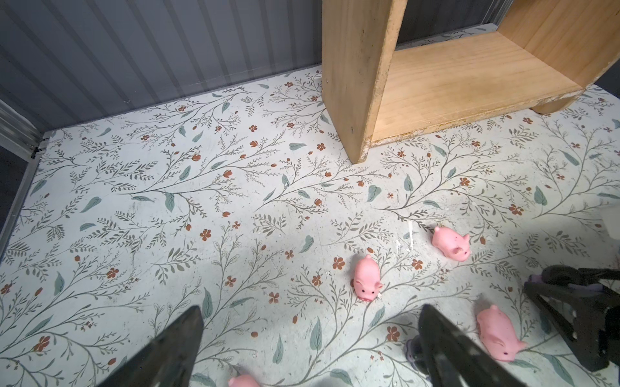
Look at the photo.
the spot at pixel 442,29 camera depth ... 0.614 metres.
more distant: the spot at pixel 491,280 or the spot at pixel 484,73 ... The spot at pixel 484,73.
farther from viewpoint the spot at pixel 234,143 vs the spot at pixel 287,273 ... The spot at pixel 234,143.
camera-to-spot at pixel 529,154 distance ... 0.375 metres.
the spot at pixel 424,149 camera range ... 0.389 metres.
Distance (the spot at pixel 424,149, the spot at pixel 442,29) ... 0.456 metres.
